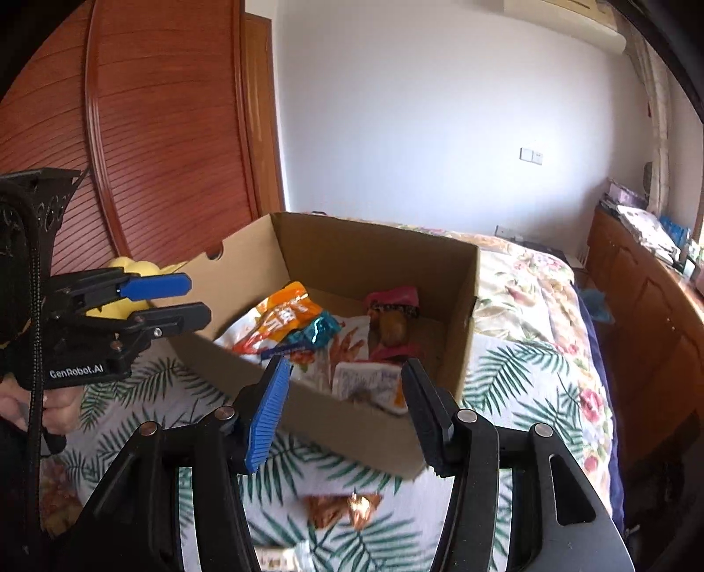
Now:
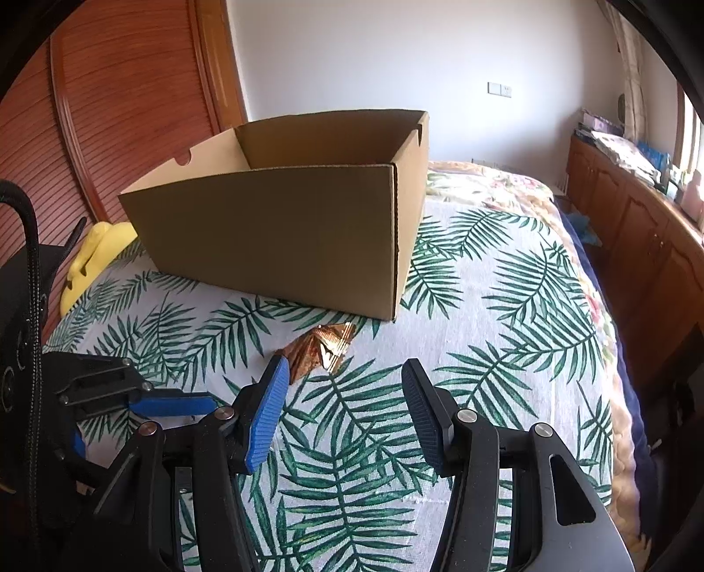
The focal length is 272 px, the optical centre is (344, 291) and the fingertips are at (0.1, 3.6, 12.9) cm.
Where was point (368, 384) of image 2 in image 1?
[384, 533]
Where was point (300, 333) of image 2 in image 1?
[332, 488]
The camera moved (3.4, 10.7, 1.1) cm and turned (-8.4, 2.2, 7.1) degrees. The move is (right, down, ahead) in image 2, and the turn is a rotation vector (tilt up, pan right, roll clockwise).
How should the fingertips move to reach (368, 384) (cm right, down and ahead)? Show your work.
In image 1: (384, 533)
Lens distortion: too large to triangulate
Depth ≈ 17.1 cm
Right of the camera ≈ 1.6 cm
Down from the camera ≈ 6.1 cm
Offset = (right, down, depth) - fingertips = (1.6, 6.1, 17.1) - (0.1, 3.6, 12.9) = (1.5, 2.5, 4.2) cm
Between the fingers? no
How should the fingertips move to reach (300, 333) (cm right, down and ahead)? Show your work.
In image 1: (332, 488)
Lens distortion: too large to triangulate
Depth ≈ 20.8 cm
Right of the camera = (x - centre x) · depth / focal length = (300 - 344) · 20.8 / 272 = -3.4 cm
Down from the camera = (y - centre y) · depth / focal length = (333 - 291) · 20.8 / 272 = 3.2 cm
Offset = (right, down, depth) - fingertips = (-3.4, 3.2, 20.8) - (0.1, 3.6, 12.9) = (-3.5, -0.4, 7.9) cm
Between the fingers? no
